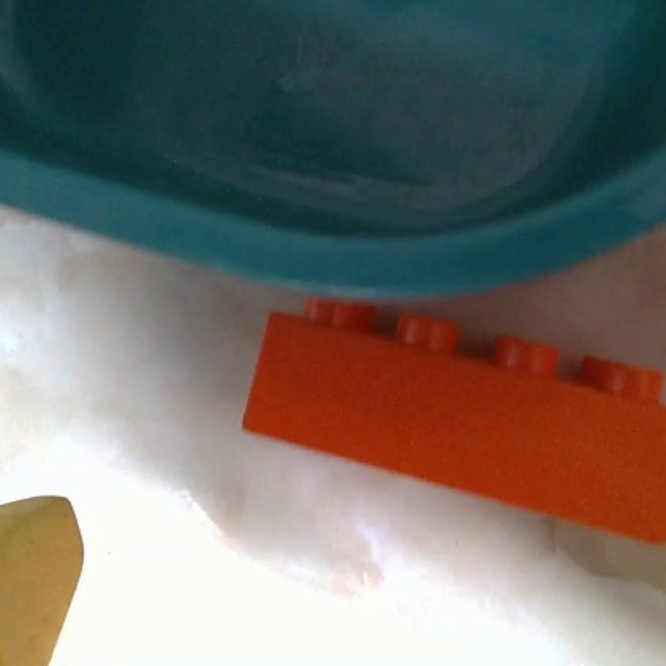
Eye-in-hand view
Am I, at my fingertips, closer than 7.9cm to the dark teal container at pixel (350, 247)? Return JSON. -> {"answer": true}
